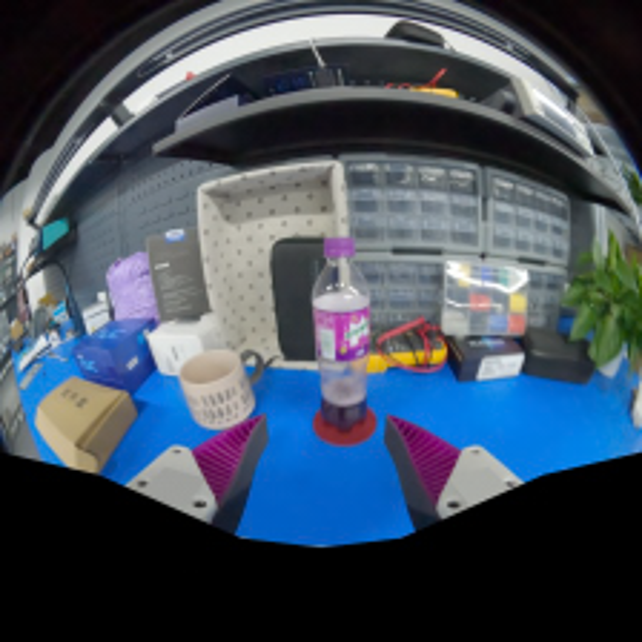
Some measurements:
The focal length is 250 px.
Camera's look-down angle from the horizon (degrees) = 24
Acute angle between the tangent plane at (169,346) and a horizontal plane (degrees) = 88
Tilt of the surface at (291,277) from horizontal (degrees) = 89
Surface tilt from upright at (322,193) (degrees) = 1
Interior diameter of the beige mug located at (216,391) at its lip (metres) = 0.088
